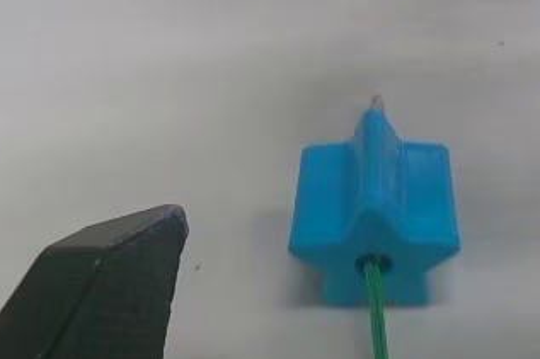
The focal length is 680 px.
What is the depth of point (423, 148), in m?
0.15
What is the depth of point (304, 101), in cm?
19.2
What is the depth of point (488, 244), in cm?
15.1
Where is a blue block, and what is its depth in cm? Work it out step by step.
Pixel: (375, 193)
Edges: (297, 202), (453, 202)
Apparent size = 453 − 297 = 156 px
Actual size ≈ 3.2 cm
Depth = focal length × actual size ÷ apparent size = 680 × 3.2 ÷ 156 = 13.9 cm
